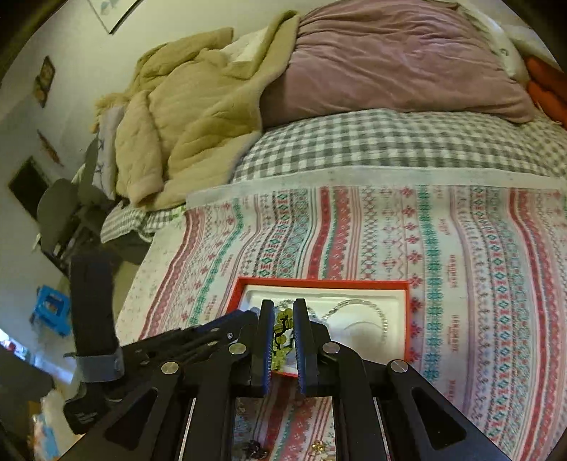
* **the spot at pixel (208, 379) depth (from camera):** 5.6 centimetres.
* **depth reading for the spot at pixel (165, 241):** 51.7 centimetres.
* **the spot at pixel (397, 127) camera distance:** 35.0 centimetres.
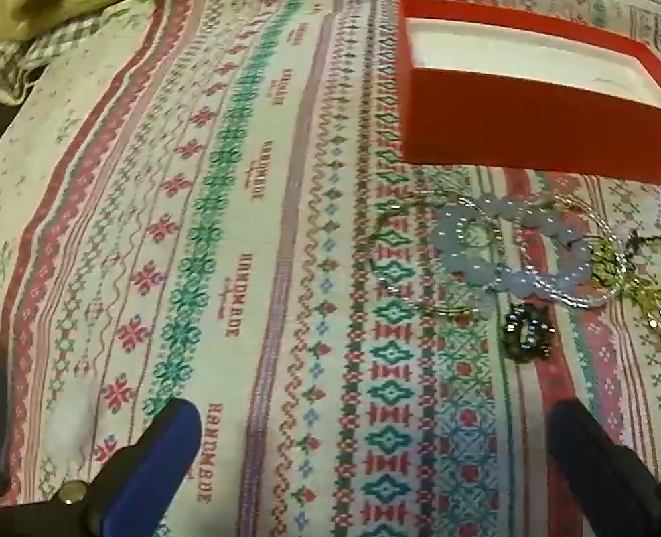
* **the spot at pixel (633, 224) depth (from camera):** 18.4 centimetres.
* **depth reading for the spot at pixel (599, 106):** 15.4 centimetres.
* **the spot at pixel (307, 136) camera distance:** 21.9 centimetres.
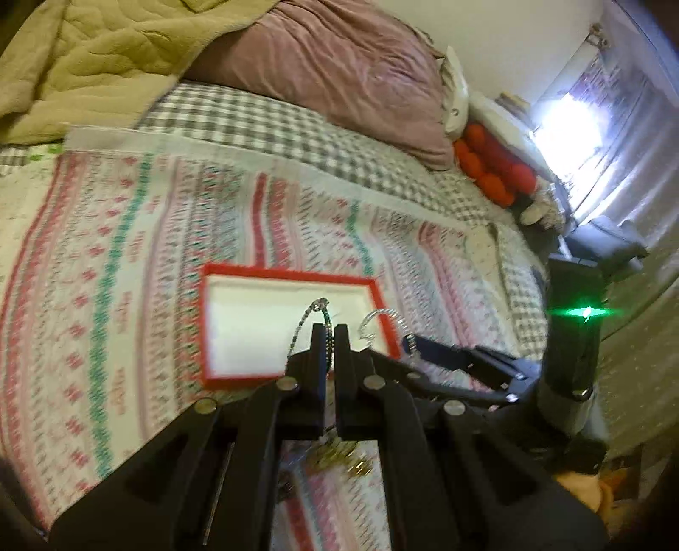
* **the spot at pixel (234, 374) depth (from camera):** 16.5 centimetres.
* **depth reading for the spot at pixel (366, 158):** 45.3 centimetres.
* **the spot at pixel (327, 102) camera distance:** 49.0 centimetres.
